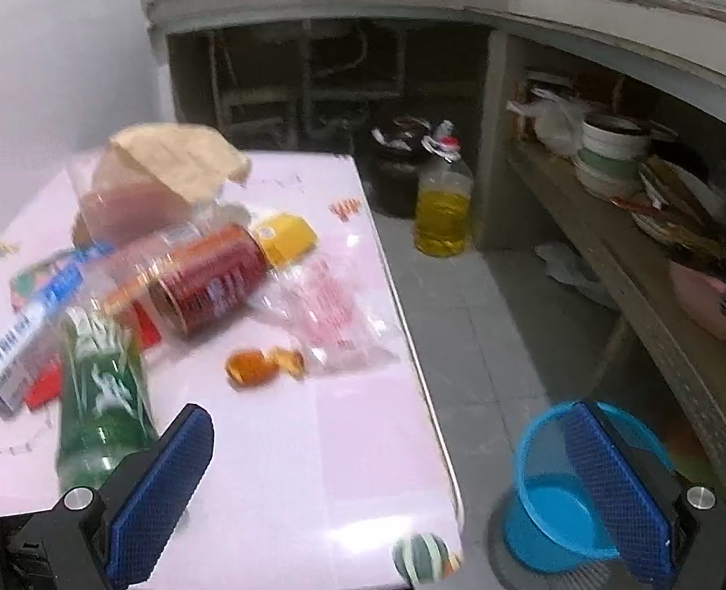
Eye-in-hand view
Operator: Is the green bottle located at (102, 394) in front of the red can located at (208, 282), as seen from the camera? Reply YES or NO.
Robot: YES
Operator: distance camera the blue trash basket located at (559, 513)
A rough figure will do. Spell it out.
Robot: sixty-five centimetres
Operator: Estimate how far from the lens the pink plastic bag located at (331, 310) is. A rough figure will do. Spell it out.
Robot: thirty-seven centimetres
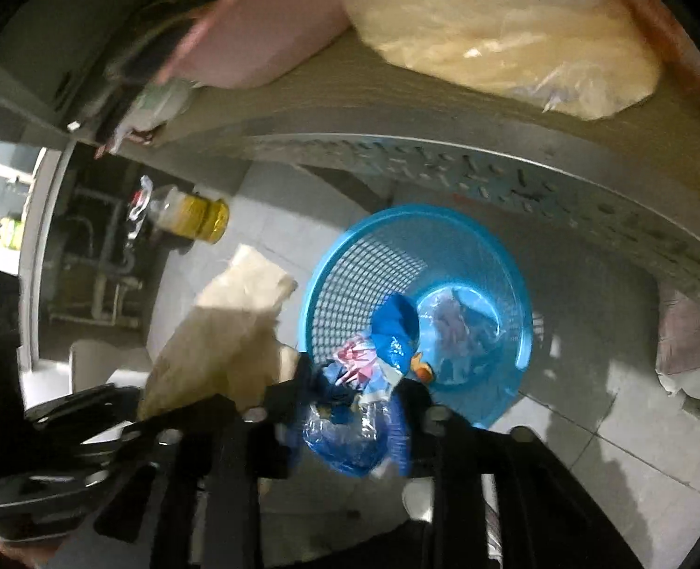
Operator: Is the blue plastic wrapper located at (361, 422) in front of the blue basket located at (524, 328), as seen from the camera? Reply YES or NO.
Robot: YES
Operator: distance camera the point at (417, 54)
A rough figure will do. Spell it out.
Robot: ten centimetres
Operator: Estimate how far from the lens the point at (355, 232) is. A rough figure will do. Spell it out.
Robot: thirty-one centimetres
